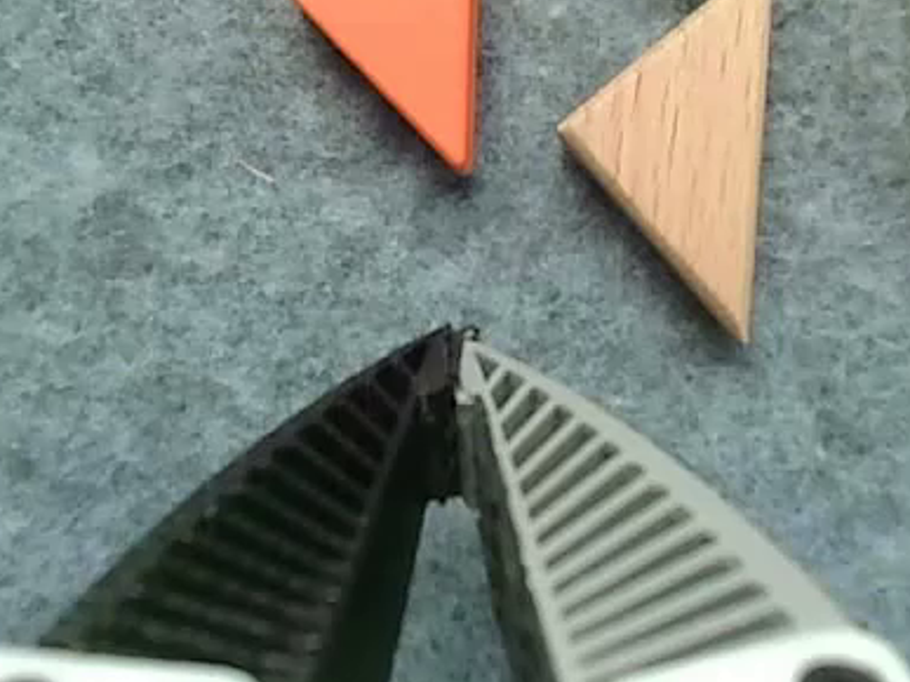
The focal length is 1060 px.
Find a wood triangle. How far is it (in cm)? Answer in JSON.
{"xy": [692, 144], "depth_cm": 12.9}
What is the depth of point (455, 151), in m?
0.130
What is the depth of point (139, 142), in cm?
14.4
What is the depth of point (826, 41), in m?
0.138
